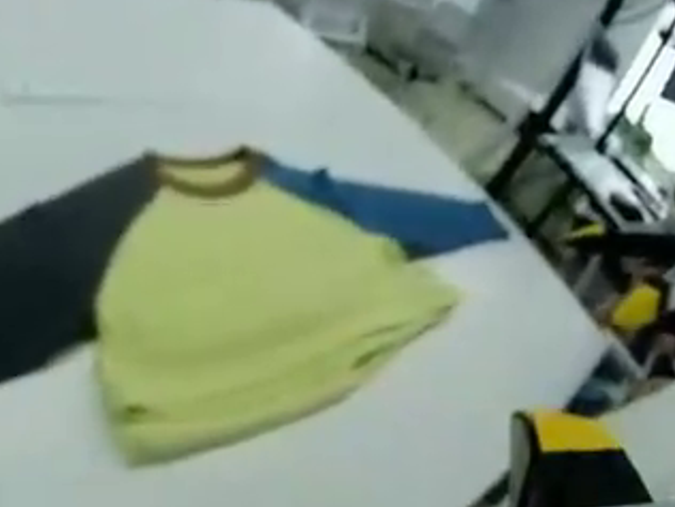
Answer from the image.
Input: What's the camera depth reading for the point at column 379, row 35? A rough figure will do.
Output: about 3464 mm
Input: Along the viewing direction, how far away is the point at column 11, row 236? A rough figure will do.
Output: about 295 mm
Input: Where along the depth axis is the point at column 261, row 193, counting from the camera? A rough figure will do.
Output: about 488 mm
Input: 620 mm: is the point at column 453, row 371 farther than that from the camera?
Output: no
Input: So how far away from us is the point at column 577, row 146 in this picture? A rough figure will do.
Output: about 865 mm
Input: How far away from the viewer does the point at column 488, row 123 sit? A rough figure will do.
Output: about 4411 mm
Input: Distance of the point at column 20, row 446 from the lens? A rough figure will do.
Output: about 204 mm
